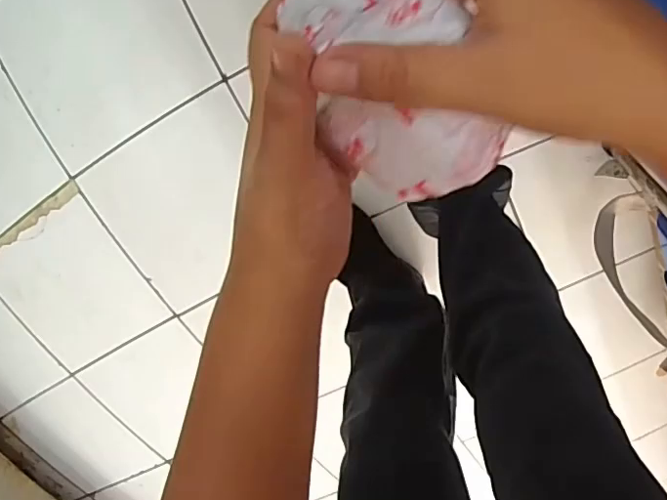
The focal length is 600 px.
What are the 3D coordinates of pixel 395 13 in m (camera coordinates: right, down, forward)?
(0.017, -0.083, 0.202)

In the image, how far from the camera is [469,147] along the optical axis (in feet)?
0.71

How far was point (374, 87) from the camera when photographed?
18.7cm

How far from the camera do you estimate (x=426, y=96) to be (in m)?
0.19

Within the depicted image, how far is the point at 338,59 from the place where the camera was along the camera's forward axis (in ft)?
0.61

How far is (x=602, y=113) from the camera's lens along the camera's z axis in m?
0.17

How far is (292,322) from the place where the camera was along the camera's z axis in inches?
9.70

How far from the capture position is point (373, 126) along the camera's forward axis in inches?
8.54

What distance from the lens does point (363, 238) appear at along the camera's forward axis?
0.95 m

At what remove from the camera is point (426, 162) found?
0.23 meters
